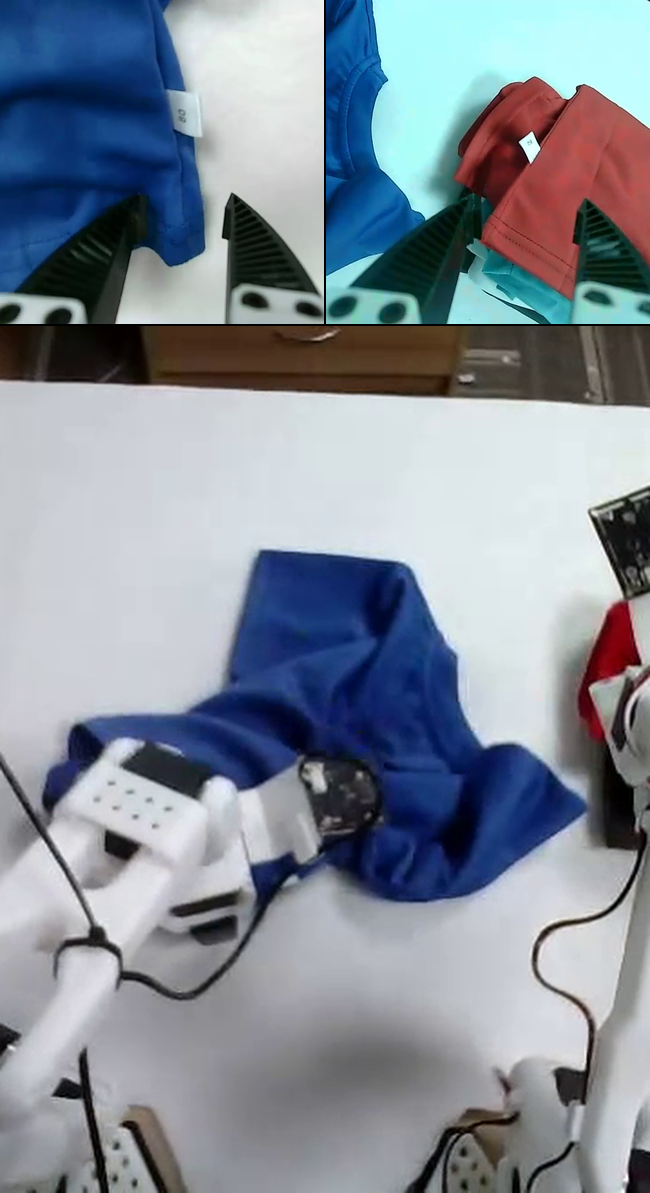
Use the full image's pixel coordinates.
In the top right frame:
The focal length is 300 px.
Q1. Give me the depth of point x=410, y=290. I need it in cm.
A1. 8.2 centimetres

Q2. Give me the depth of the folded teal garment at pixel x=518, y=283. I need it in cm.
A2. 19.9 centimetres

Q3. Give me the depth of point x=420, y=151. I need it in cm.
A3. 25.7 centimetres

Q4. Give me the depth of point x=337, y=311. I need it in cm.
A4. 7.0 centimetres

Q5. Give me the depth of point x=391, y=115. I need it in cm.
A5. 25.5 centimetres

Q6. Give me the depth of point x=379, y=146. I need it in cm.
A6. 24.9 centimetres

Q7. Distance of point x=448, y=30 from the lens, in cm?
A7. 28.2 centimetres

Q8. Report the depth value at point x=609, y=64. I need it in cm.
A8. 33.1 centimetres

